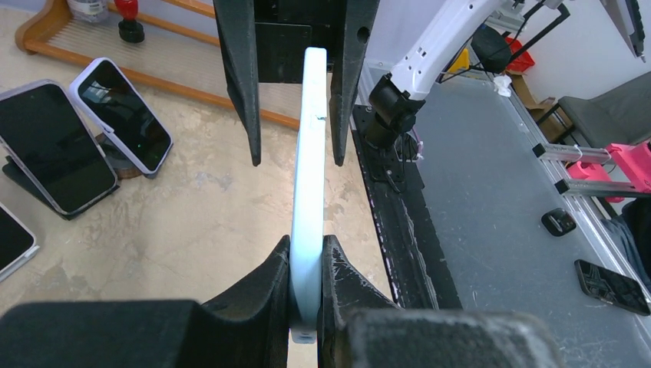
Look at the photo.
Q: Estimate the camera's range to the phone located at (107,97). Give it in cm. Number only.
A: 40.3
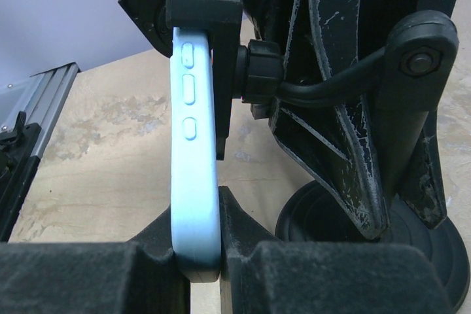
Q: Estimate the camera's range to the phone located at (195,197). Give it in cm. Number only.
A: 7.2
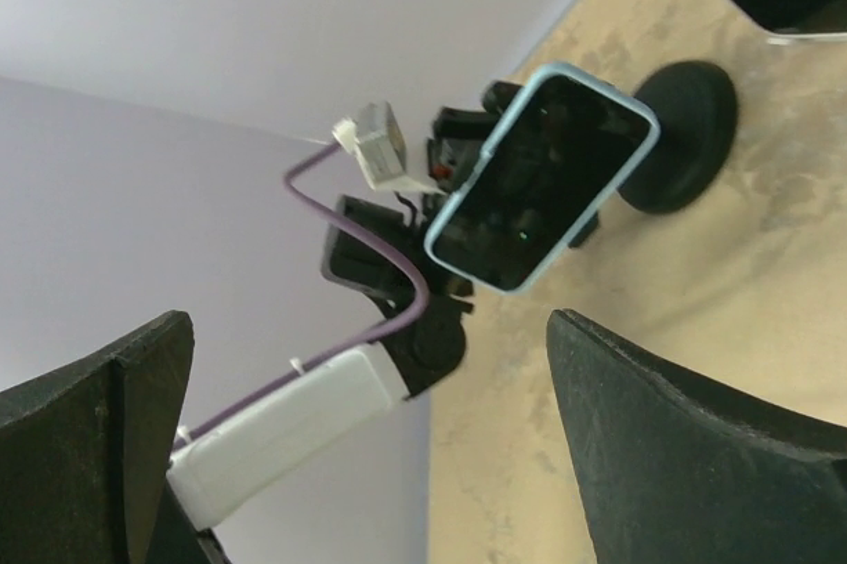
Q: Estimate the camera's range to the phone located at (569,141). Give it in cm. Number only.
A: 33.2
